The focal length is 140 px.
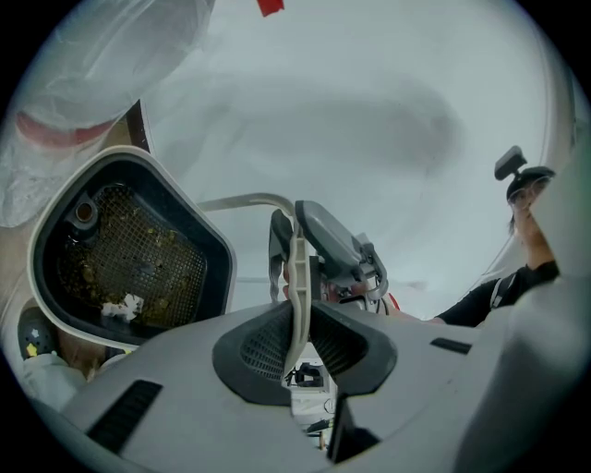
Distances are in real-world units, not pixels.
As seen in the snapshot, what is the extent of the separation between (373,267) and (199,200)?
0.443 metres

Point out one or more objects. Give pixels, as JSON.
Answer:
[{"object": "white hoop handle", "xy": [293, 268]}]

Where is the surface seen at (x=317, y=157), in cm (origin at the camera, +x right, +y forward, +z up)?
(4.7, 28.9, 17.8)

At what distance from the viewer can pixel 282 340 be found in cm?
8.7

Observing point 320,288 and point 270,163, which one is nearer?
point 320,288

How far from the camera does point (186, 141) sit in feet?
0.845

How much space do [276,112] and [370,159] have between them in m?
0.237

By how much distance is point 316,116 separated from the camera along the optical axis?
24.0 cm

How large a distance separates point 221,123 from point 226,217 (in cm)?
24.5

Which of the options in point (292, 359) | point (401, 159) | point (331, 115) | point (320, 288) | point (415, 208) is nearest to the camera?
point (292, 359)

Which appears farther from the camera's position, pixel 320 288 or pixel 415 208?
pixel 415 208

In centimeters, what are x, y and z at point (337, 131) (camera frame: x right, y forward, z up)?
(9.0, 25.6, 22.8)

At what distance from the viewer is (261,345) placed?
6.8cm

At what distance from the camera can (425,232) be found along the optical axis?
1.264 ft

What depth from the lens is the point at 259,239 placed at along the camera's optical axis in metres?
0.415

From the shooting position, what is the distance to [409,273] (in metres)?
0.500

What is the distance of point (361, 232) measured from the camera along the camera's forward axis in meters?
0.393

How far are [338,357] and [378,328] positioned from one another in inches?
1.36
